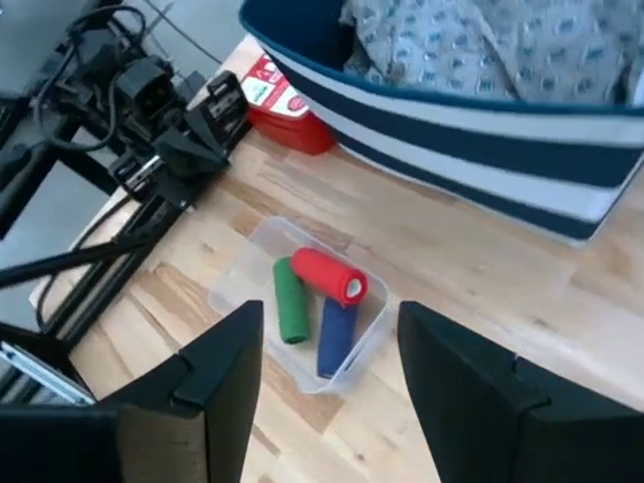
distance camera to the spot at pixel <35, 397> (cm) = 64.4
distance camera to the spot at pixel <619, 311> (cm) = 44.6
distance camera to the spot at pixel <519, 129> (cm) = 31.4
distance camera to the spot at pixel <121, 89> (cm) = 43.8
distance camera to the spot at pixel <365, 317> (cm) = 53.0
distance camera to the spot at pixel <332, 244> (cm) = 59.0
